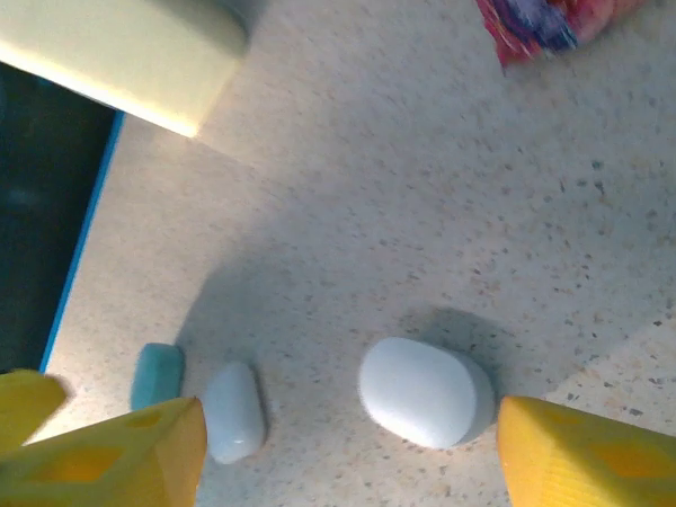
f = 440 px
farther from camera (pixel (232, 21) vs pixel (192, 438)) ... Pixel (232, 21).
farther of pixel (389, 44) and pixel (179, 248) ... Pixel (179, 248).
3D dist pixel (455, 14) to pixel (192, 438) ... 25.4 cm.
